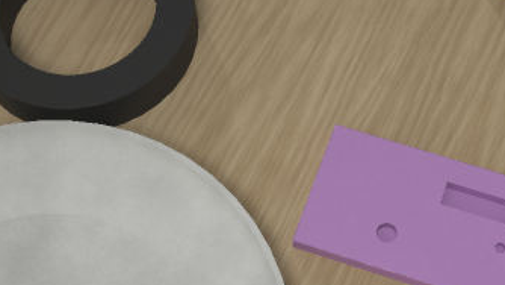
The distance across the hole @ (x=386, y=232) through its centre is 0.9cm.
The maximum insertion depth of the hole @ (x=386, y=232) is 0.5cm.
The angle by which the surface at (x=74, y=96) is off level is 0°.
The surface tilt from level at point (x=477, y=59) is 0°.
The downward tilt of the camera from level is 64°.
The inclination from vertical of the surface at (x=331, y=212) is 90°.
